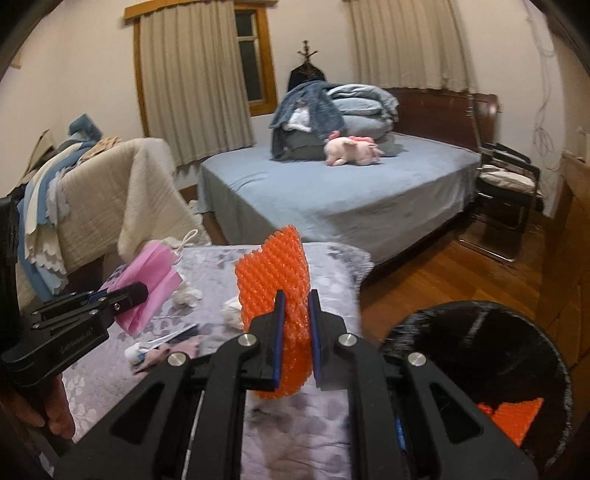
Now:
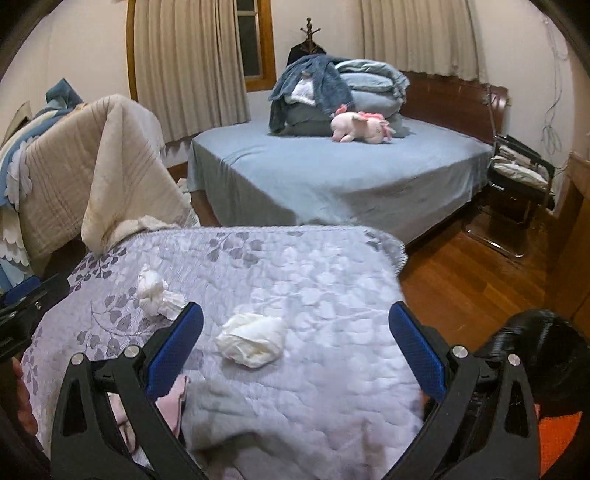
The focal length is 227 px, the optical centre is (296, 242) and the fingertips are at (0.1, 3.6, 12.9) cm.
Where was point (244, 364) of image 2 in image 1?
[236, 327]
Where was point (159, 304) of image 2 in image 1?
[184, 295]
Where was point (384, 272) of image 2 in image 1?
[337, 274]
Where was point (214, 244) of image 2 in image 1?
[222, 258]
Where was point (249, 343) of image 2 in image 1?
[240, 312]
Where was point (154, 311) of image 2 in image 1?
[180, 300]
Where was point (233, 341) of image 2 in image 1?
[231, 311]
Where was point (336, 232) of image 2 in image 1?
[308, 247]
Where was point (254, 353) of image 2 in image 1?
[242, 319]
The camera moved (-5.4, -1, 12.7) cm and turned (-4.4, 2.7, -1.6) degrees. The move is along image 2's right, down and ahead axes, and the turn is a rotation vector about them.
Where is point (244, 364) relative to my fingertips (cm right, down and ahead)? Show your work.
Match in image 1: (236, 327)
Lens distortion: too large to triangulate
Estimated depth ≈ 16.7 cm
Right of the camera ≈ -4.4 cm
Down from the camera ≈ 10.2 cm
Offset = (right, down, depth) − fingertips = (-4.4, 10.2, 16.7) − (0.1, 3.6, 12.9) = (-4.5, 6.6, 3.8) cm
Is that point where the fingertips would close? no
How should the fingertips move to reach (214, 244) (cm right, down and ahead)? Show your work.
Match in image 1: (222, 258)
Lens distortion: small
Without the rotation = (222, 258) rotated by (4.4, -2.7, 1.6) degrees = (210, 238)
Disparity in y = 238 − 244 = -6 px, too small to triangulate
Estimated depth ≈ 32.5 cm
Right of the camera ≈ -12.3 cm
Down from the camera ≈ 0.3 cm
Offset = (right, down, depth) − fingertips = (-12.3, 0.3, 32.5) − (0.1, 3.6, 12.9) = (-12.4, -3.3, 19.6) cm
Is that point where the fingertips would close? no
